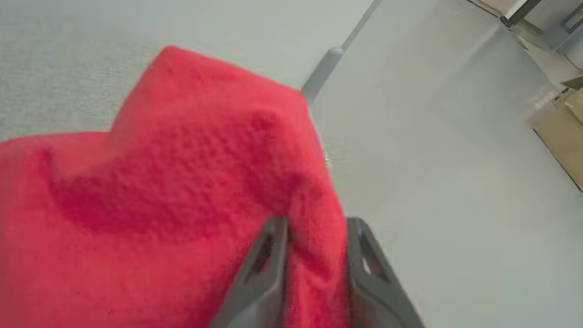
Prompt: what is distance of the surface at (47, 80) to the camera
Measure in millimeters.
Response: 281 mm

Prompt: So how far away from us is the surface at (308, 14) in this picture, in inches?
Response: 29.2 in

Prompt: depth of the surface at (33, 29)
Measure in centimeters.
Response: 31.0 cm

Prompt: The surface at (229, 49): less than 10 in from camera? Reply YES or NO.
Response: NO

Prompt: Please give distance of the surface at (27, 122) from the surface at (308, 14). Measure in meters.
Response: 0.590 m

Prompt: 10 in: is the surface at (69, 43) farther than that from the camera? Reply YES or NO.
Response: YES

